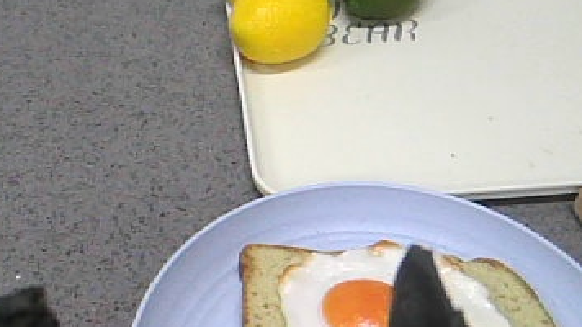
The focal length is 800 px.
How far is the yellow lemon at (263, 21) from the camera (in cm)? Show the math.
Real size: about 6.7 cm
Edges: (229, 21), (327, 21)
Size in pixels = 327 - 229 = 98 px
Depth = focal length * real size / size in pixels = 800 * 6.7 / 98 = 54.7 cm
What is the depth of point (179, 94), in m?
0.551
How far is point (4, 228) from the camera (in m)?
0.452
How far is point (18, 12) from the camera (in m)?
0.638
